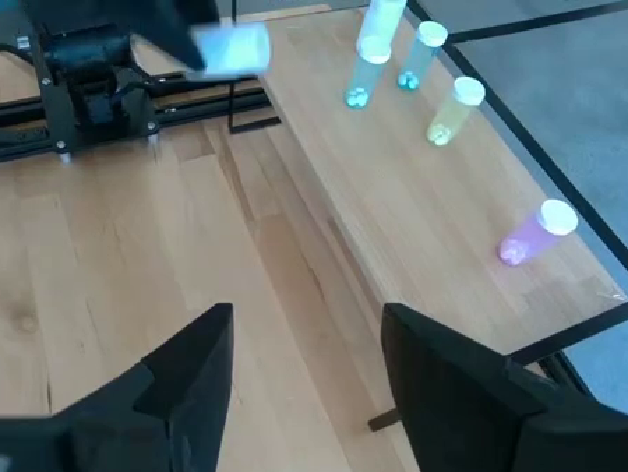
For the bottle located at (464, 99) versus the ribbed white cap located at (557, 217) in the camera frame, the vertical direction is up.
To line up with the bottle located at (464, 99), the gripper should sidestep right.
Direction to move the gripper sideways, toward the ribbed white cap located at (557, 217): right.
